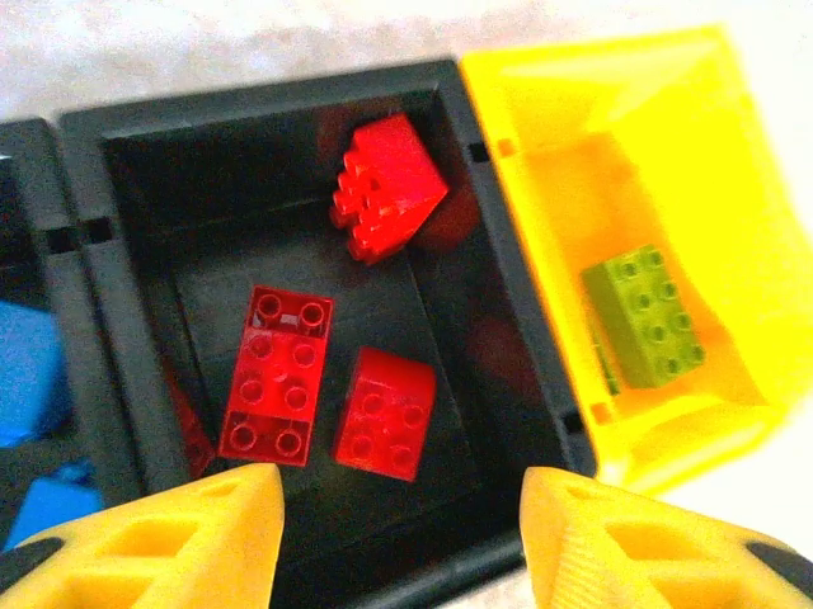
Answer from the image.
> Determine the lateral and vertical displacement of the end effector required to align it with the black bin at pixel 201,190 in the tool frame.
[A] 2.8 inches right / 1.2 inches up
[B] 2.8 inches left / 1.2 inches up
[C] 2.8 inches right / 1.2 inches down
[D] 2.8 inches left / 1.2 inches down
B
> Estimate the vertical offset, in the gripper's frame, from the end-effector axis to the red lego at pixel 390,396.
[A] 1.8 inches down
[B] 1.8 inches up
A
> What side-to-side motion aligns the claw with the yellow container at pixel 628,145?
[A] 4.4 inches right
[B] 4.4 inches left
A
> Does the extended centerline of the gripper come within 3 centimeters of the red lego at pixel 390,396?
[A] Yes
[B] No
B
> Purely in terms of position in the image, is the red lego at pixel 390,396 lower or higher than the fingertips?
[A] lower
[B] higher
B
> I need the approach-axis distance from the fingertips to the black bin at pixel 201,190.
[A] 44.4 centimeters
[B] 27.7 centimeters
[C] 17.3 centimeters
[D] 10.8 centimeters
D
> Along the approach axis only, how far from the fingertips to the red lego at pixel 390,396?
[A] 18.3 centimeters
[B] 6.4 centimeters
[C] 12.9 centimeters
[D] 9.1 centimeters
D
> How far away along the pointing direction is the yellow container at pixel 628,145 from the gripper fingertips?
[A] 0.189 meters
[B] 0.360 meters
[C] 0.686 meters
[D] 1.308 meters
A
